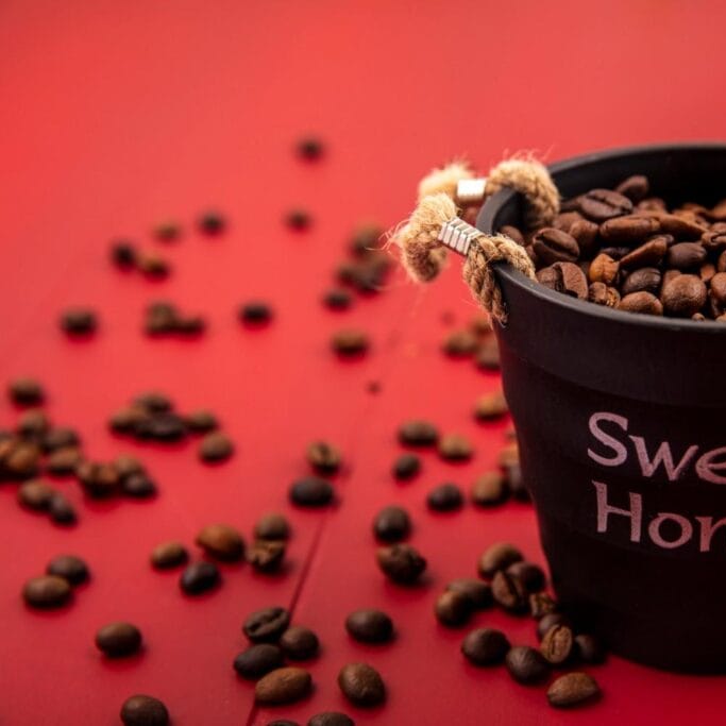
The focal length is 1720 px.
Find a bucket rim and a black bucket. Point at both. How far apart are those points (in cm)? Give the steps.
Bucket rim: at (702, 324), depth ≈ 33.5 cm
Black bucket: at (712, 432), depth ≈ 34.9 cm
Offset across the image ≈ 2.2 cm
Depth offset = 34.9 - 33.5 = 1.4 cm
Straight-line distance = √(offset across the image² + depth offset²) = √(2.2² + 1.4²) = 2.6 cm
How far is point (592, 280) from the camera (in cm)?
37.7
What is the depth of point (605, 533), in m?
0.374
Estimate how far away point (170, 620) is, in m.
0.423
